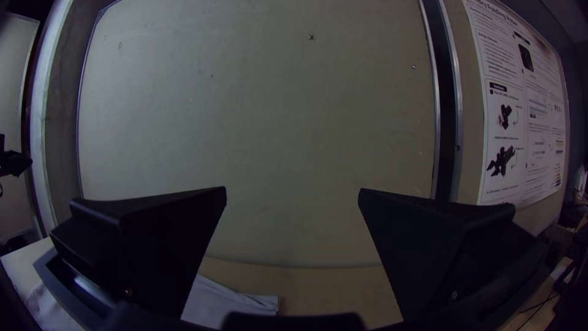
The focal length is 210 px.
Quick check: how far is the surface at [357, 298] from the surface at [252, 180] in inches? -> 16.4
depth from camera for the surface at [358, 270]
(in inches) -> 19.8
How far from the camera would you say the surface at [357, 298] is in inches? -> 15.1
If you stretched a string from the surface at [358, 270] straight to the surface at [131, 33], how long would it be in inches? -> 46.5
